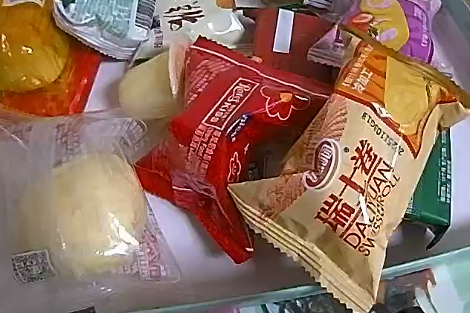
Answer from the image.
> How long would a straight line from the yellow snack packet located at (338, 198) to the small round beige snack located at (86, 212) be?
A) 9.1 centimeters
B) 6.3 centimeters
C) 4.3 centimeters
A)
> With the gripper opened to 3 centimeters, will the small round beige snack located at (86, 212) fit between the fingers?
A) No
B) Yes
A)
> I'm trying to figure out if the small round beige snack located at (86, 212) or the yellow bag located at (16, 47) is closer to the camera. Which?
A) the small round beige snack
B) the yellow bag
A)
